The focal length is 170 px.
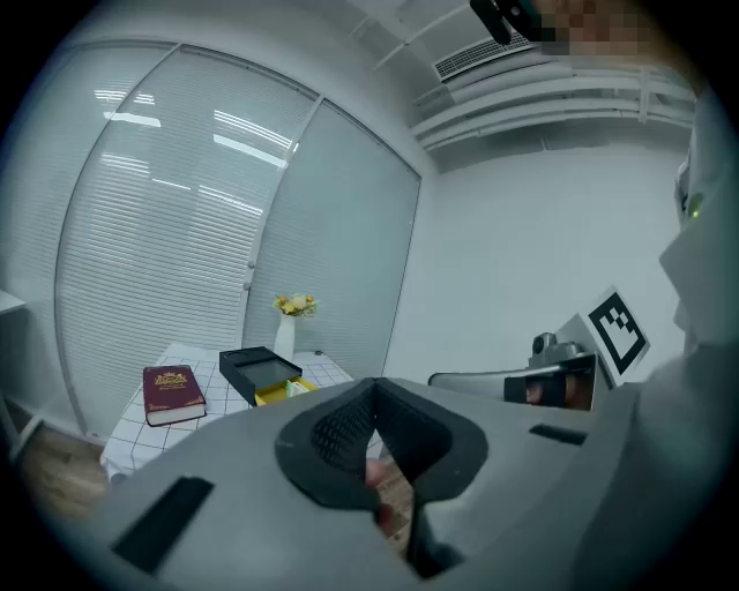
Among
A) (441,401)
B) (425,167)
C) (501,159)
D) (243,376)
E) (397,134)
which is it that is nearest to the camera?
(441,401)

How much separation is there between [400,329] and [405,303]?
22.7cm

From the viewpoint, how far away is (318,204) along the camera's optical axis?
92.4 centimetres

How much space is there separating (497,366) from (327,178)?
156.2 centimetres

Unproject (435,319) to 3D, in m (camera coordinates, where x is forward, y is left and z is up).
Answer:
(1.235, -0.481, -0.185)

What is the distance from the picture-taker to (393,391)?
9.3 cm

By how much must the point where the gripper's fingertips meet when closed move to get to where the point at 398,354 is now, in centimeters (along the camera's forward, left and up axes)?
(127.3, -22.5, -44.9)

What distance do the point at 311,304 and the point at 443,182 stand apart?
1.54 meters

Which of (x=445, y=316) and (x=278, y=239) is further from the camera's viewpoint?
(x=445, y=316)

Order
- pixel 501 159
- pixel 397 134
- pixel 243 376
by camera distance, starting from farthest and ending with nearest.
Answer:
pixel 397 134
pixel 501 159
pixel 243 376

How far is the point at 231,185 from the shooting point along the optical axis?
618 millimetres

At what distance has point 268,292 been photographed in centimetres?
82.0

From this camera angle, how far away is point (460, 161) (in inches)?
55.37

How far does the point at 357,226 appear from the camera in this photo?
1.12 m

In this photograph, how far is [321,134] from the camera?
33.46 inches

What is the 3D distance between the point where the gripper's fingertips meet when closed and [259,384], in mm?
533

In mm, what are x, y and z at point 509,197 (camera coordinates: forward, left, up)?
(977, -1015, 705)

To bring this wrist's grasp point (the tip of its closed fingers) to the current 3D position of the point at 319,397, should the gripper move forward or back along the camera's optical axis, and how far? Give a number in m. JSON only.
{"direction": "back", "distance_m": 0.027}

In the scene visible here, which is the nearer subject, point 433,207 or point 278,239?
point 278,239

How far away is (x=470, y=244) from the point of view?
3.774 feet

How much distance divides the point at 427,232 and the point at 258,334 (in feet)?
4.74

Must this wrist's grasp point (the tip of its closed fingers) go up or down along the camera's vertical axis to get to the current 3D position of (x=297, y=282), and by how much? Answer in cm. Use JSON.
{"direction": "up", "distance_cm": 11.9}

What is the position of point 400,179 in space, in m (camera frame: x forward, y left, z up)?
(1.317, -0.250, 0.978)

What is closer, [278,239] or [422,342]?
[278,239]

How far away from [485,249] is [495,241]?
3.64 inches

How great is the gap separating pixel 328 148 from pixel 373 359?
155.2 centimetres

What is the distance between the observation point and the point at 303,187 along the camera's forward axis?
33.53 inches
